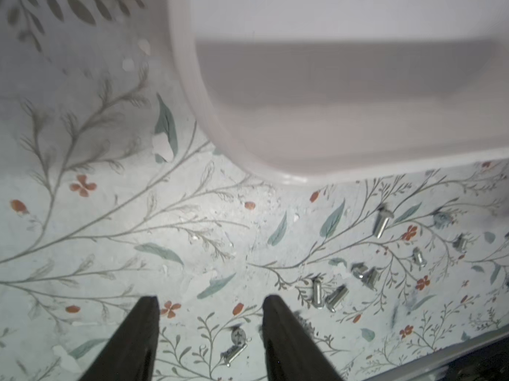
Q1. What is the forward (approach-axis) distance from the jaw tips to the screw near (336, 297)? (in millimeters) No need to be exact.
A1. 79 mm

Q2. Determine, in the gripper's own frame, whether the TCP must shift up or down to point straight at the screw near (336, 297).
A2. down

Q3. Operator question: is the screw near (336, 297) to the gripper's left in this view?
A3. no

